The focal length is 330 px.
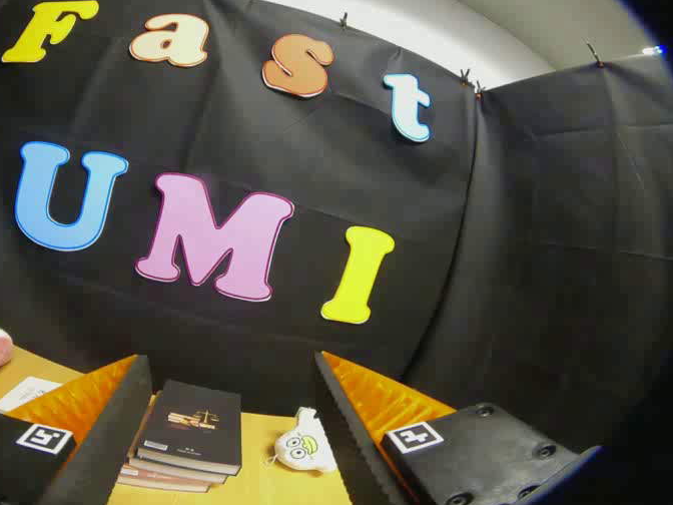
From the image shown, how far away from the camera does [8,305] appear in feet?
1.80

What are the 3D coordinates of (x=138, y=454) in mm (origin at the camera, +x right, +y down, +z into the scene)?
(-252, 359, 332)

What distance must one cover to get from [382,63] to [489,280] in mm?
883

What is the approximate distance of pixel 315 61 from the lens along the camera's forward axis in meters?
0.84

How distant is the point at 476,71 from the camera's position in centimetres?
115.4

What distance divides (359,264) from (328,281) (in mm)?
104

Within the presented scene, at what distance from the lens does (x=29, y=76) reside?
49.0 cm

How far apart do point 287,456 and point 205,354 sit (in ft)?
1.35

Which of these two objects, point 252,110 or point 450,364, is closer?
point 252,110

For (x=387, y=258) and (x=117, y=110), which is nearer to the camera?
(x=117, y=110)

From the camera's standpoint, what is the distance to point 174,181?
0.71m

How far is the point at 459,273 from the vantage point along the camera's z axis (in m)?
1.10

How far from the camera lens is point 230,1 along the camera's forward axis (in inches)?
27.96

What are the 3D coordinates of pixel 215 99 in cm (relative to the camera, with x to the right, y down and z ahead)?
(-29.4, -46.2, 73.2)

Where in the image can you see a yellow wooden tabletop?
[278, 495]

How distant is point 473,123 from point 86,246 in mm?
1371

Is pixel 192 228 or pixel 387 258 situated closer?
pixel 192 228

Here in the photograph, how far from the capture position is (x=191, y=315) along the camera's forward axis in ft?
2.52
